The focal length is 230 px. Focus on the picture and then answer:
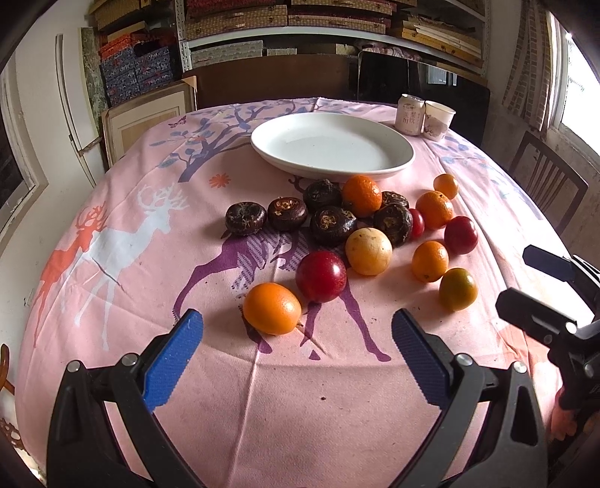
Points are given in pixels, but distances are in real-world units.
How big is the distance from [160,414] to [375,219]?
0.257 m

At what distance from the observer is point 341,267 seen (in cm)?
16.8

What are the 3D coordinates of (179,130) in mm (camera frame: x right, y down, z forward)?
(-296, -294, 474)

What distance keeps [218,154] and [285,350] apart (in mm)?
335

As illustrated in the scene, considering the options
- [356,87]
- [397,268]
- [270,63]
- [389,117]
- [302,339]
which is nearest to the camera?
[302,339]

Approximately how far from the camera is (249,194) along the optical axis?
0.278 m

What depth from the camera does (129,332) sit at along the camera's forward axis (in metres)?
0.154

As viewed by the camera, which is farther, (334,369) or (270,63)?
(270,63)

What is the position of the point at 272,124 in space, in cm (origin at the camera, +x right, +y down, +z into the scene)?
(-4.2, -21.8, 37.0)

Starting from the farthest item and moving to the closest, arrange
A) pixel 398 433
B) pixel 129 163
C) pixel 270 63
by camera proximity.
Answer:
pixel 270 63
pixel 129 163
pixel 398 433

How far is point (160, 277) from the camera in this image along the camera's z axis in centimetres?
19.6

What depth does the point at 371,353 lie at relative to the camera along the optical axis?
148 mm

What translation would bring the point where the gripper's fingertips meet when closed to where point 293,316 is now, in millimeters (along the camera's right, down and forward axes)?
(-2, 12, 21)

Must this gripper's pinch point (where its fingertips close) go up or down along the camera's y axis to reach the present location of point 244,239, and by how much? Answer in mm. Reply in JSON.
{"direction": "up", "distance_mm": 43}

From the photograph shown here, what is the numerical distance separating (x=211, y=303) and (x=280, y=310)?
69mm

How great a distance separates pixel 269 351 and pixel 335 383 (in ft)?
0.169

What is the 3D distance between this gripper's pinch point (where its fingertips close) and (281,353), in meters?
0.047

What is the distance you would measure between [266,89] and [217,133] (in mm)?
830

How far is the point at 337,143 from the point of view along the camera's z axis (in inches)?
14.35

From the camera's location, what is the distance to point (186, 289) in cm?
18.8

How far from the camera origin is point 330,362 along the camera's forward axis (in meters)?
0.145

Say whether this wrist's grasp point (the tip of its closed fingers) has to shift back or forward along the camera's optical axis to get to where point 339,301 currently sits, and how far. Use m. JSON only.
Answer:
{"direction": "forward", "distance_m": 0.050}

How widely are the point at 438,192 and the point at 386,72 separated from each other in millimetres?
3045

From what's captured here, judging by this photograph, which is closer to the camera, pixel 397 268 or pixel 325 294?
pixel 325 294

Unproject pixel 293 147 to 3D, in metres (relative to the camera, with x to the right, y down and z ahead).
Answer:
(-0.005, -0.163, 0.353)

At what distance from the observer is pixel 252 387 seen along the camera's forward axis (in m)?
0.134
